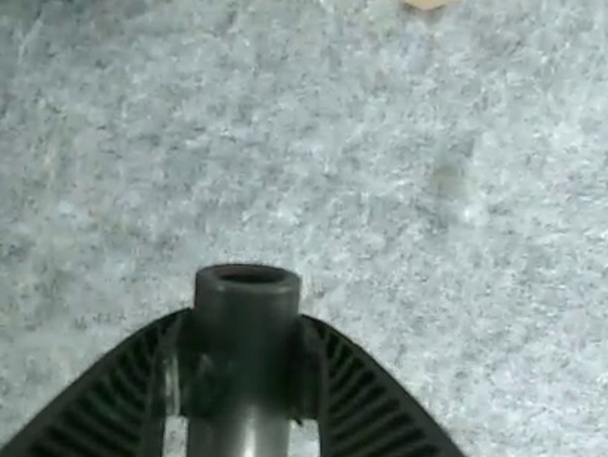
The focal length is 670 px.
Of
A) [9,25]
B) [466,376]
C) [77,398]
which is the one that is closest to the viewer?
[77,398]

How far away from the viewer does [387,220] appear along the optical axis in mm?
228

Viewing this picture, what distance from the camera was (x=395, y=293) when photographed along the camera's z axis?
0.766ft

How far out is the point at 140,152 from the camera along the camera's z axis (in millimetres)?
218

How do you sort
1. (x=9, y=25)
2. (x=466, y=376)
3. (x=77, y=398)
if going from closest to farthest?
1. (x=77, y=398)
2. (x=9, y=25)
3. (x=466, y=376)

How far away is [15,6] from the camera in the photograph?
8.14 inches

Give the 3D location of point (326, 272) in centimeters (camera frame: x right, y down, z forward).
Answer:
(0.8, 1.5, 23.1)

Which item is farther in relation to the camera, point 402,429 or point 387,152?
point 387,152

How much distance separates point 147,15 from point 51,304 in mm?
103

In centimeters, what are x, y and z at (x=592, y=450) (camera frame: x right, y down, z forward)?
(10.4, 8.0, 25.0)

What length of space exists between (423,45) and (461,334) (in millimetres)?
100

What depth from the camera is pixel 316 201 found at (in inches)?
8.85

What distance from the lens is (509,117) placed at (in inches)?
8.74

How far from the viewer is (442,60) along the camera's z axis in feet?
0.71

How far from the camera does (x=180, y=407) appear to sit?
0.12m

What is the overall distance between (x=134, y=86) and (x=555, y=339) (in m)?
0.17

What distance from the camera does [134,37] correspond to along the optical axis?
21.0cm

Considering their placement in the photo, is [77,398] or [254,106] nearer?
[77,398]

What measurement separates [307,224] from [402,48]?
0.07 metres

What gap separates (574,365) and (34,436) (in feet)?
0.67

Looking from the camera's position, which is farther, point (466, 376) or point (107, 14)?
point (466, 376)

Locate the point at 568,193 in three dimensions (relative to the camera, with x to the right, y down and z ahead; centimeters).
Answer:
(8.9, -1.2, 22.9)

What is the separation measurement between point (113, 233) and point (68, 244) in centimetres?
1.6
